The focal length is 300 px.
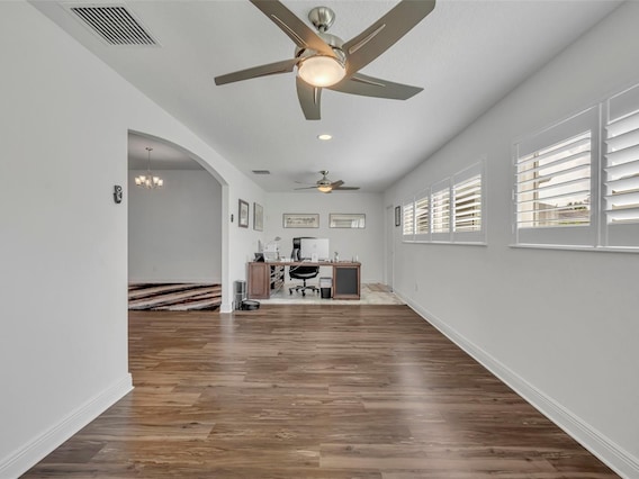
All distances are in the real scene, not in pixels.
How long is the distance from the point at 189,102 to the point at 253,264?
369 centimetres

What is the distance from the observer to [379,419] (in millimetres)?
1990

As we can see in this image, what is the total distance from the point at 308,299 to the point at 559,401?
4547 millimetres

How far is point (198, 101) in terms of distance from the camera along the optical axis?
277 cm

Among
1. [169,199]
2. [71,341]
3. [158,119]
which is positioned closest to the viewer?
[71,341]

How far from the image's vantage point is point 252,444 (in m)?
1.77

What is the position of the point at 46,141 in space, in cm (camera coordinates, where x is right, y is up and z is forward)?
(-154, 56, 175)

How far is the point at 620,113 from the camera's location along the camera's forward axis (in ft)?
5.15

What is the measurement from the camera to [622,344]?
1.54m

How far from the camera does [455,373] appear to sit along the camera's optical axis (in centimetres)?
267

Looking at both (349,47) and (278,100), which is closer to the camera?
(349,47)

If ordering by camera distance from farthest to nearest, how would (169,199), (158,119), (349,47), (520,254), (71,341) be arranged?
(169,199) → (158,119) → (520,254) → (71,341) → (349,47)

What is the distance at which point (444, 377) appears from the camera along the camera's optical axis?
2.60 m

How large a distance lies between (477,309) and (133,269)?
7464 millimetres

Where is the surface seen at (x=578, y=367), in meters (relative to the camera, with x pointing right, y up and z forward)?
(1.56, -0.77, 1.81)

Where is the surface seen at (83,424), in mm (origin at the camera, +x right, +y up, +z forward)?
(-1500, -1179, 1963)

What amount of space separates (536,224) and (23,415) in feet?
11.0

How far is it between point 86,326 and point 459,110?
348cm

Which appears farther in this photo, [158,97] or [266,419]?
[158,97]

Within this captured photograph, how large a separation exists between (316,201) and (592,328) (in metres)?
6.87

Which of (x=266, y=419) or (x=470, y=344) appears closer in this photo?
(x=266, y=419)

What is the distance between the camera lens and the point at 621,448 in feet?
5.03

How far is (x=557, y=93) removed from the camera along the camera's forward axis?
78.7 inches
